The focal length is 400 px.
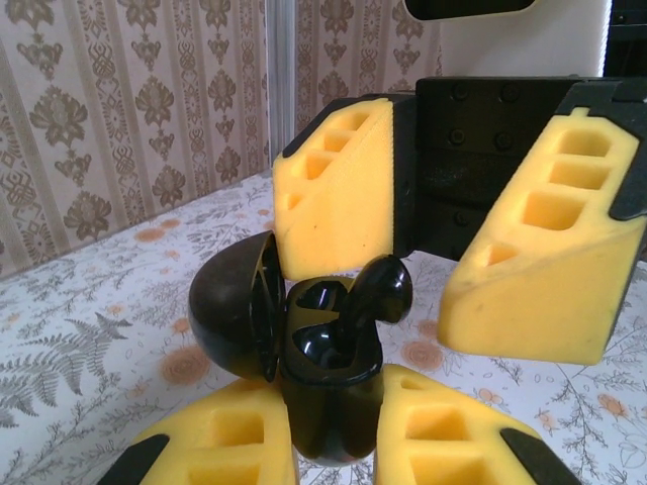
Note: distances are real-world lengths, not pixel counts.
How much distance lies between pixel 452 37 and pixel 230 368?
12.5 cm

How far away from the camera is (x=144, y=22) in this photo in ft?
1.800

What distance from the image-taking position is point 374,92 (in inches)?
28.44

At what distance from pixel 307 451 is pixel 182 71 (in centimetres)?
67.1

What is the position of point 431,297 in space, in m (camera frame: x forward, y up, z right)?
(0.459, -0.064, 0.121)

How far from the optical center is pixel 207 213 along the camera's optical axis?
627 millimetres

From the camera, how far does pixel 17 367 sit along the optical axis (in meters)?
0.344

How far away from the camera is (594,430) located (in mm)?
312

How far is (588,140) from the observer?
3.52 inches

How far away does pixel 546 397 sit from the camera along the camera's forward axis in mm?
339

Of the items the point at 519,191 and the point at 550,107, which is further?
the point at 550,107

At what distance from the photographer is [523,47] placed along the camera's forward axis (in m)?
0.119

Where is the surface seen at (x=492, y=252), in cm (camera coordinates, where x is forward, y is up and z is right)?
(7.6, -0.2, 3.2)

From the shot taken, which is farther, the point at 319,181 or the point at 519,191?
the point at 319,181

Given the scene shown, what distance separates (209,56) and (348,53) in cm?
24.6

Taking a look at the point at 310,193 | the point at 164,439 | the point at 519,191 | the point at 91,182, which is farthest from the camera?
the point at 91,182

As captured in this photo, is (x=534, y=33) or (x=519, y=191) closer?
(x=519, y=191)

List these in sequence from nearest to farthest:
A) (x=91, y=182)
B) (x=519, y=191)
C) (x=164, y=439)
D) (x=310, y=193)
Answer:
(x=164, y=439) < (x=519, y=191) < (x=310, y=193) < (x=91, y=182)

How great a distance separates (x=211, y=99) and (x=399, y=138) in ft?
2.095

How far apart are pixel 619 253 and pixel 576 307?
0.012 m

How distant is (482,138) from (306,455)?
0.109 m

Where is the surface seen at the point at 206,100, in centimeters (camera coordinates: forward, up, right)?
(68.1, 24.8, -20.9)

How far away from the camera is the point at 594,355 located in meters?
0.080
